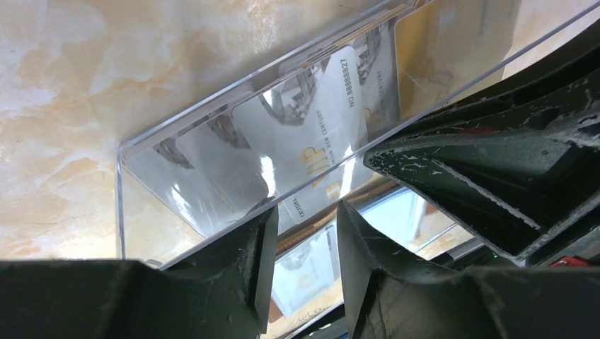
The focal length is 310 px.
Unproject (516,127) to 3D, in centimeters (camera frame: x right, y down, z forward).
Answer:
(7.0, -1.4, 10.1)

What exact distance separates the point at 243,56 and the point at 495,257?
48.4 cm

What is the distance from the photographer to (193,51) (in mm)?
106

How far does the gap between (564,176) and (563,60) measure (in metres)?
0.041

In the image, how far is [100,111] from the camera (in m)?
0.104

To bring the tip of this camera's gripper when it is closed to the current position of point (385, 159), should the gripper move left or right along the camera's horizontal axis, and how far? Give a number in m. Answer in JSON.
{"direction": "right", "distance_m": 0.040}

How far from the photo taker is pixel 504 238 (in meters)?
0.129

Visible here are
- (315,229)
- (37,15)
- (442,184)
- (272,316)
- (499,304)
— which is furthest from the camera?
(272,316)

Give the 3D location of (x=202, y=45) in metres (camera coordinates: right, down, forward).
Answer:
(-0.036, -0.043, 0.106)

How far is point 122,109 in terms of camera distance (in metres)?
0.107

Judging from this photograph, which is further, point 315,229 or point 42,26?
point 315,229

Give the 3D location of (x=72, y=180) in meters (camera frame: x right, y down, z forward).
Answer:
(-0.088, 0.004, 0.114)

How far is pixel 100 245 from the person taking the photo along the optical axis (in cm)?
13.8

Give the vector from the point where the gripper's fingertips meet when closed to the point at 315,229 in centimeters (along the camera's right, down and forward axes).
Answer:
(0.7, 2.0, 4.9)

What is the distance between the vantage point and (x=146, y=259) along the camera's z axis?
157 mm

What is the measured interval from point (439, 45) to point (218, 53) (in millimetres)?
112

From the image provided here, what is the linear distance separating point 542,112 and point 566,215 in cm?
3.8

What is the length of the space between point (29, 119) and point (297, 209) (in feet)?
0.400

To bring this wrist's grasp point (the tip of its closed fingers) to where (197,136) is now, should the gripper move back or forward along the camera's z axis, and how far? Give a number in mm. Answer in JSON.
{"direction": "back", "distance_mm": 26}

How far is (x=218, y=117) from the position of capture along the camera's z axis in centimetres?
12.2

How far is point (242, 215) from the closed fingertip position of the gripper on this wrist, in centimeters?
3.6

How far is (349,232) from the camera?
101mm

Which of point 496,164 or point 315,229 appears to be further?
point 315,229

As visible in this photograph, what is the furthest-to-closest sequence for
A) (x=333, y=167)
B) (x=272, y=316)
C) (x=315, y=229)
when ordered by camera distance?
(x=272, y=316) > (x=315, y=229) > (x=333, y=167)

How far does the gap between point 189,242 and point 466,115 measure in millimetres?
148

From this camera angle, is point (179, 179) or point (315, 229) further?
point (315, 229)

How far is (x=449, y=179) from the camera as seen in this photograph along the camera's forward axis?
0.138 meters
